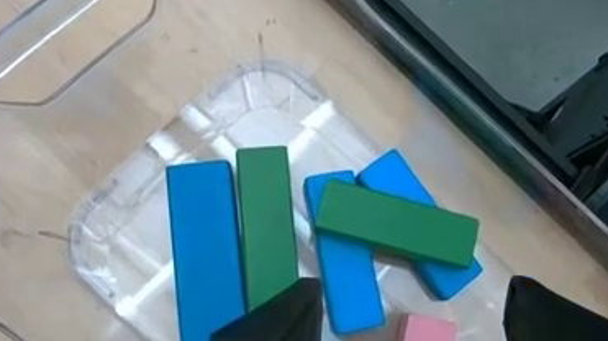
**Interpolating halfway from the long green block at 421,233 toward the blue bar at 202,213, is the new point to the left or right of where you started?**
Left

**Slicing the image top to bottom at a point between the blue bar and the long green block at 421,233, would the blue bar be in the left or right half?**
Left

